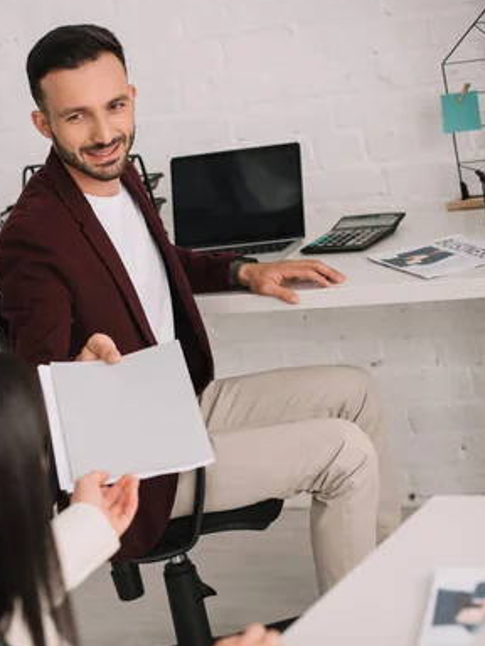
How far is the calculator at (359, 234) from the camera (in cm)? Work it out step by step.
Opposite edges: (300, 251), (405, 214)
Physical size ~ 23.3 cm
Size in the image = sqrt((405 - 300)**2 + (251 - 214)**2) = 111 px
Focal length ~ 2020 px
Distance from the camera = focal length * physical size / size in the image = 2020 * 23.3 / 111 = 424.0 cm
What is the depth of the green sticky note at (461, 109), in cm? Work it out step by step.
Opposite edges: (461, 92), (461, 133)
Physical size ~ 8.8 cm
Size in the image = 133 - 92 = 41 px
Distance from the camera = focal length * physical size / size in the image = 2020 * 8.8 / 41 = 433.6 cm
